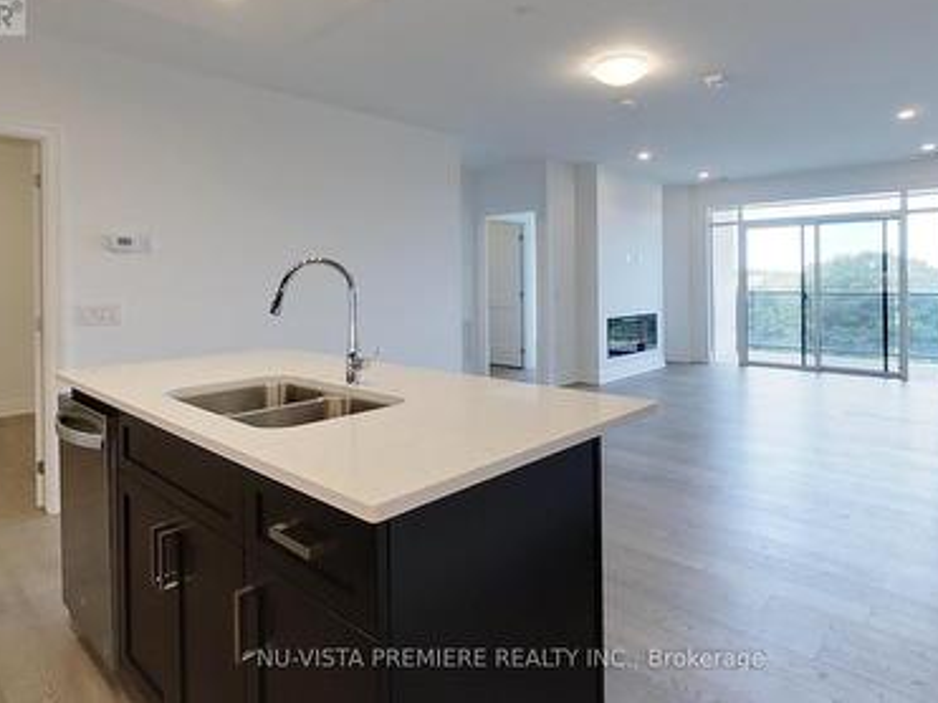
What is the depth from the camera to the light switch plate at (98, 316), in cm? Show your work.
Edge pixels: (75, 315), (121, 315)
Actual size parallel to the image plane ≈ 25.5 cm
Size in the image = 121 - 75 = 46 px
Focal length ≈ 610 px
Depth = focal length · actual size / size in the image = 610 · 25.5 / 46 = 338.2 cm
